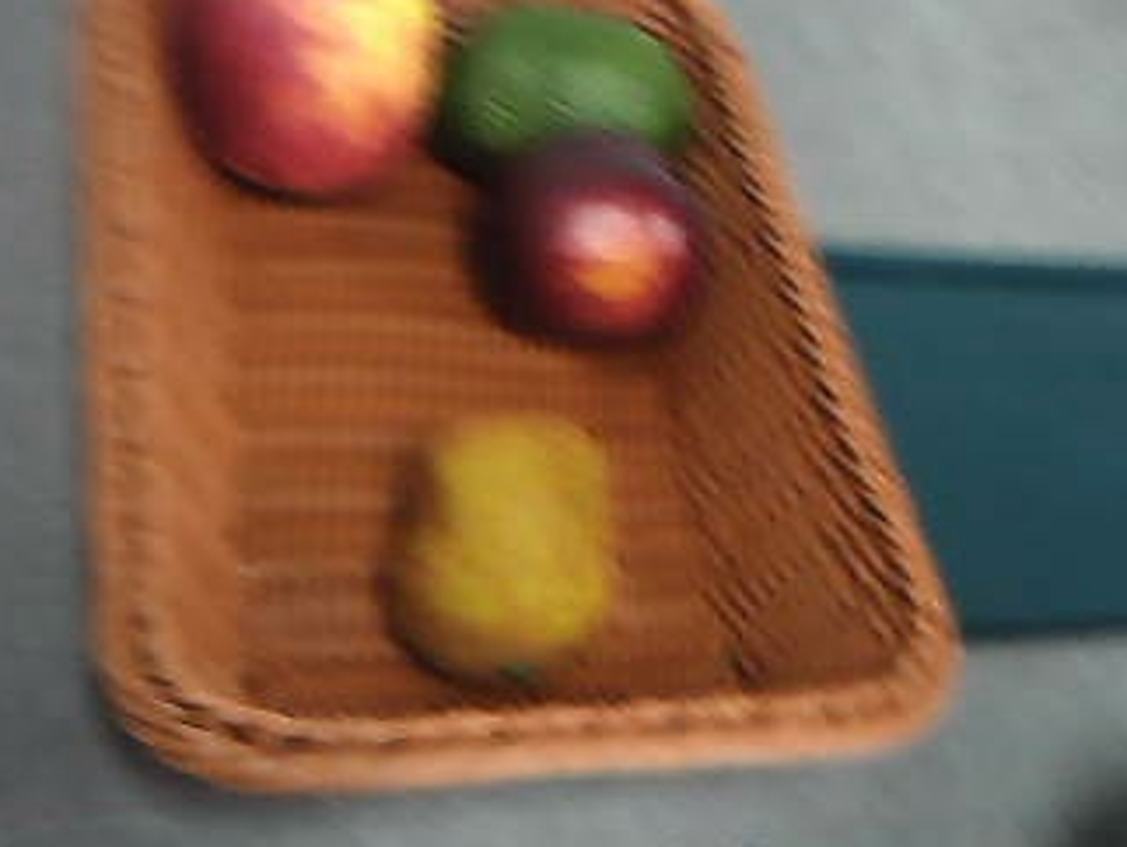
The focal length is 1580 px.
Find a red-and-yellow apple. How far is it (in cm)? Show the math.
Position in the image: (306, 50)
Edges: (173, 43), (439, 64)
Size in pixels = sqrt((439 - 173)^2 + (64 - 43)^2) = 267 px
Physical size: about 7.2 cm
Depth = focal length * physical size / size in pixels = 1580 * 7.2 / 267 = 42.6 cm
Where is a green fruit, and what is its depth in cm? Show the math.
Position in the image: (565, 82)
Edges: (443, 93), (679, 68)
Size in pixels = sqrt((679 - 443)^2 + (93 - 68)^2) = 237 px
Physical size: about 7.2 cm
Depth = focal length * physical size / size in pixels = 1580 * 7.2 / 237 = 48.0 cm
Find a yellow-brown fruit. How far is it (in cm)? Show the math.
Position in the image: (505, 547)
Edges: (501, 676), (516, 413)
Size in pixels = sqrt((516 - 501)^2 + (676 - 413)^2) = 263 px
Physical size: about 6.4 cm
Depth = focal length * physical size / size in pixels = 1580 * 6.4 / 263 = 38.4 cm
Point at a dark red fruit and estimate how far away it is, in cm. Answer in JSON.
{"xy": [600, 246], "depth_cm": 43.9}
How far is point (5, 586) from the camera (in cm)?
38.2
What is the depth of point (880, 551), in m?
0.404
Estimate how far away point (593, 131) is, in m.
0.459
